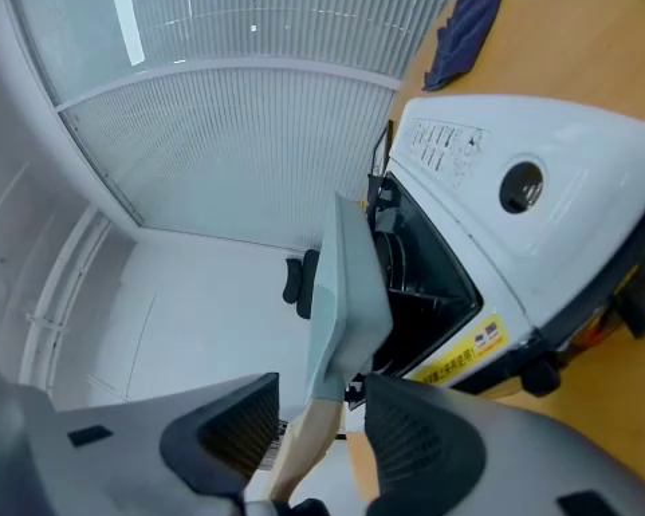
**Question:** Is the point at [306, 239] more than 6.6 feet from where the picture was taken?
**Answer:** No.

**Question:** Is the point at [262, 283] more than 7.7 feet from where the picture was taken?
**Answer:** No.

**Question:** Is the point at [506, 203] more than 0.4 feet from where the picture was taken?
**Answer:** No.

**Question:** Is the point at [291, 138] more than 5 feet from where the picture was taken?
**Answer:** No.

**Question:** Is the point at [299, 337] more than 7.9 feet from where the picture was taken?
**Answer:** No.

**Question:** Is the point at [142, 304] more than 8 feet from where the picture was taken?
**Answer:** No.

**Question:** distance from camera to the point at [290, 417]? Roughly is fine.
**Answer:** Roughly 4 feet.

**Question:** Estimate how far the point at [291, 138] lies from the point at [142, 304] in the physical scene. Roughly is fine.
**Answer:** Roughly 5 feet.

